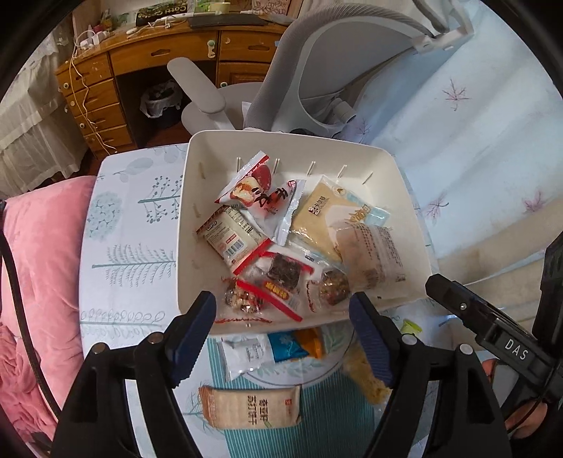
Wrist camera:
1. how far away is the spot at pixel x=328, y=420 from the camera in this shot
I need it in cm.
roughly 23.2 centimetres
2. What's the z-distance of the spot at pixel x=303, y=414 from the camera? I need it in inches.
roughly 9.1 inches
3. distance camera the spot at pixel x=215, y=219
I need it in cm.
roughly 28.9 centimetres
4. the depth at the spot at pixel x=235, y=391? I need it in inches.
roughly 8.7 inches
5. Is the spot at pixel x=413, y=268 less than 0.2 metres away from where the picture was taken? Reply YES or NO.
NO
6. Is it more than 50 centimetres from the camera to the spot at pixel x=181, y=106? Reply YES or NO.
YES
